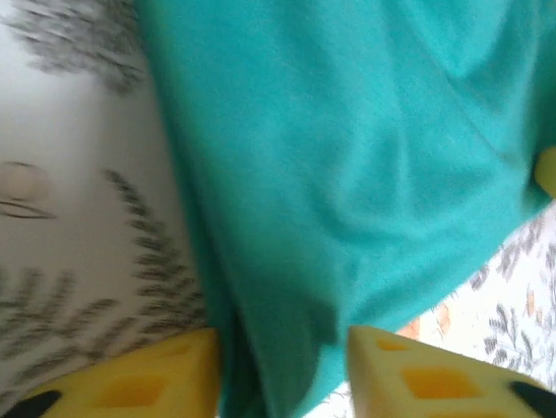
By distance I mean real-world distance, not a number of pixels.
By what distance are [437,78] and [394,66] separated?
21mm

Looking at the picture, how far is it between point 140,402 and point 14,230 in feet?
0.128

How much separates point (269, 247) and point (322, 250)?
0.016 meters

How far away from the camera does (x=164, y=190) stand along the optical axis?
0.089 metres

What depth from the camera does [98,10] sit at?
7.8cm

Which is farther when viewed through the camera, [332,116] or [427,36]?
[427,36]

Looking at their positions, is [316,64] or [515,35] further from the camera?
[515,35]

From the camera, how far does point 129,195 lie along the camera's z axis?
3.32 inches

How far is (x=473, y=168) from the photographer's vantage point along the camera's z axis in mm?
146

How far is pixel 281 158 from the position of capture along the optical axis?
90 mm

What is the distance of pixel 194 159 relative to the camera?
83mm

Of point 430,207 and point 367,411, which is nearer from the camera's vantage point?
point 367,411

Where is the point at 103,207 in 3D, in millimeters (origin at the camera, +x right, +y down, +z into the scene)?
(-36, 0, 81)

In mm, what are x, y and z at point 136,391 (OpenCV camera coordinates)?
(-26, 33, 73)

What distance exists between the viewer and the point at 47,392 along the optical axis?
64 mm

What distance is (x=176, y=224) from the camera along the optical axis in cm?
9.2

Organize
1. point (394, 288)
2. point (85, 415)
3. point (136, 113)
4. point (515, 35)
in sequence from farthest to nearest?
point (515, 35)
point (394, 288)
point (136, 113)
point (85, 415)

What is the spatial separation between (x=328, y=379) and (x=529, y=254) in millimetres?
180

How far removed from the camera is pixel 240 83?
0.270 feet

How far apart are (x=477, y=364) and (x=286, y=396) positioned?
47 mm

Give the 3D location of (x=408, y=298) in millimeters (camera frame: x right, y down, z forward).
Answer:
(43, 30, 133)

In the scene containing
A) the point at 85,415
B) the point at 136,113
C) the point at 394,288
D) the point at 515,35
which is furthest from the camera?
the point at 515,35
